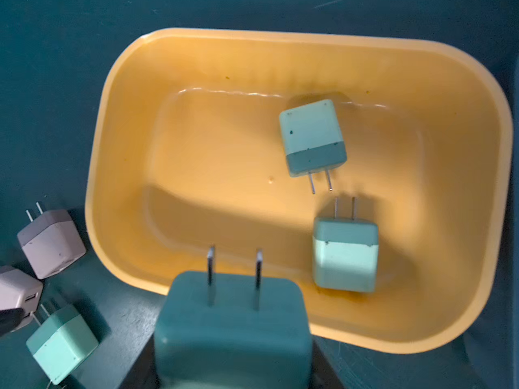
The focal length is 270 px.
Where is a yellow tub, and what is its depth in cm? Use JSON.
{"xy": [192, 184], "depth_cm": 24.0}
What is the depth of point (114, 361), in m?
0.25
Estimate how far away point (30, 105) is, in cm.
28.2
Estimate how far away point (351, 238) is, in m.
0.19
